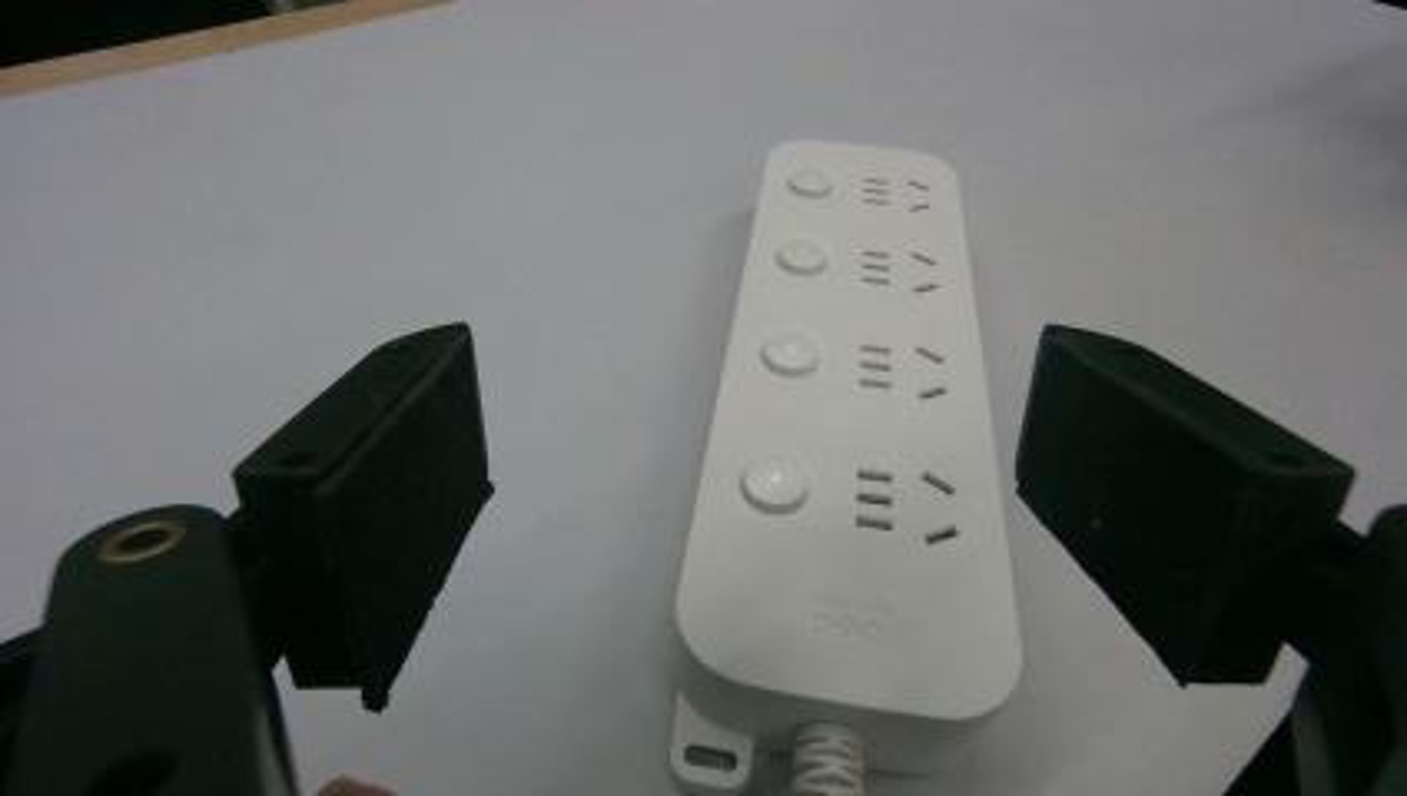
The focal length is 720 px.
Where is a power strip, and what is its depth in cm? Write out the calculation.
Location: (847, 449)
Opposite edges: (705, 462), (997, 470)
Size in pixels = sqrt((997 - 705)**2 + (470 - 462)**2) = 292 px
Real size ~ 6.7 cm
Depth = focal length * real size / size in pixels = 720 * 6.7 / 292 = 16.5 cm
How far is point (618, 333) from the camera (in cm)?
23.9
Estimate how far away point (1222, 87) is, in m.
0.377
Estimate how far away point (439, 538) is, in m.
0.090
